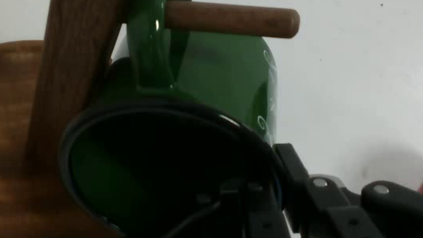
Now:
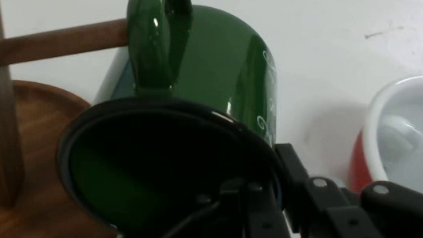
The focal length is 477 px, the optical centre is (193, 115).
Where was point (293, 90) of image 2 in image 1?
[355, 124]
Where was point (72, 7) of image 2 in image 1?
out of view
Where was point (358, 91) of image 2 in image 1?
[415, 138]
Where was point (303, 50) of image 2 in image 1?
[366, 86]
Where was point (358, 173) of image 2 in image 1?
out of view
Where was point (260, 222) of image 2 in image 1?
on the gripper
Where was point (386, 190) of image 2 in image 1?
on the gripper
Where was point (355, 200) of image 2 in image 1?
on the gripper
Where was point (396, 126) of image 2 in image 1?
out of view
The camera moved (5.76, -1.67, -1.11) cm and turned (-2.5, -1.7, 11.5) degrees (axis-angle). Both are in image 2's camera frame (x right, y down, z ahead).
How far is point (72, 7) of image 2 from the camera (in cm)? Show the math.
Same point in image 1: out of view, so can't triangulate
Depth by eye ≈ 39.1 cm
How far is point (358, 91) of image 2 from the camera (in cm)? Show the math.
Same point in image 1: (415, 138)
Lens distortion: small
Corrected for the turn = (415, 138) rotated by (2.5, 1.7, -11.5) degrees = (431, 71)
Shift in x = 431 − 358 = 73 px
Pixels from centre = 431 − 193 = 238 px
Depth = (focal length × move right − pixels from centre × move ahead) ÷ shift = (477 × 5.76 − 238 × (-1.11)) ÷ 73 = (2747.52 − (-264.18)) ÷ 73 = 3011.7 ÷ 73 = 41.3 cm
